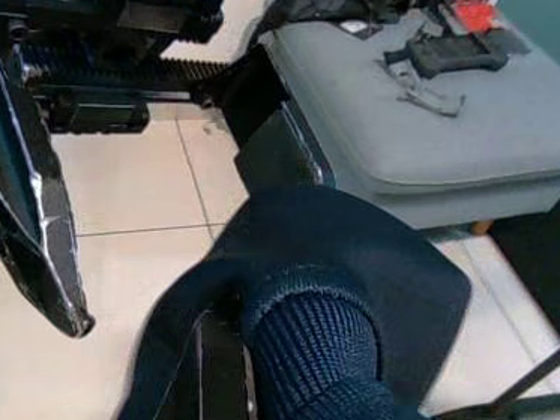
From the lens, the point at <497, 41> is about 45.2 in away.
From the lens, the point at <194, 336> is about 3.3 in away.
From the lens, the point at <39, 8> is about 5.1 in away.
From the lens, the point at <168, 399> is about 3.1 in away.
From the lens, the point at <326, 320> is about 3.3 in away.
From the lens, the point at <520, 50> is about 46.4 in away.
